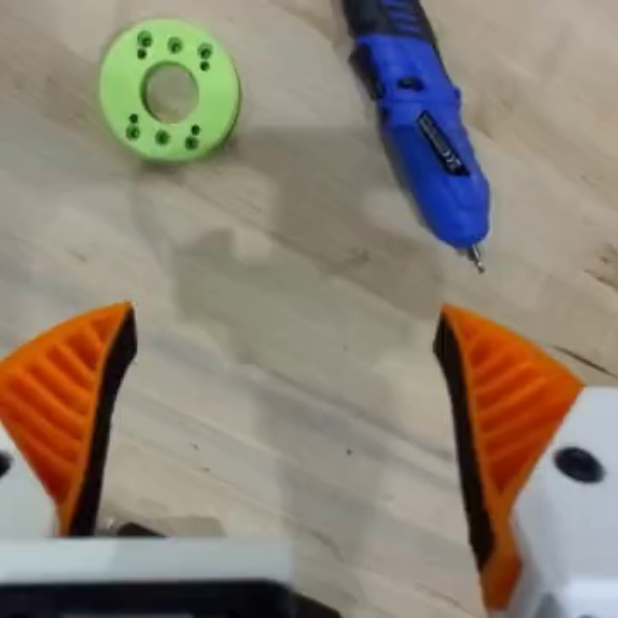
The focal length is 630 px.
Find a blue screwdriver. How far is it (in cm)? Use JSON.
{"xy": [395, 60], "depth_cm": 39.3}
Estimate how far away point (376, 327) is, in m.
0.472
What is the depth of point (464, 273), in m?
0.469
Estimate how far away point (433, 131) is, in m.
0.398
